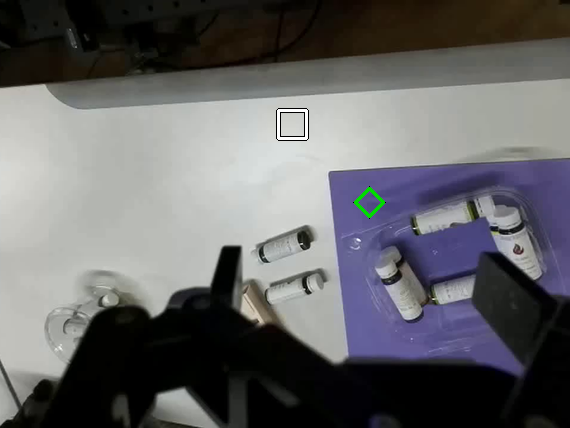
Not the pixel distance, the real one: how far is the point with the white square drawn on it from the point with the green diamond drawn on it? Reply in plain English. It comes to 4.9 inches.
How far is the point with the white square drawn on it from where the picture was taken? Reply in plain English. That's 19.5 inches.
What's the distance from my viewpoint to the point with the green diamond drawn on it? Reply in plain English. It's roughly 20.0 inches from the lens.
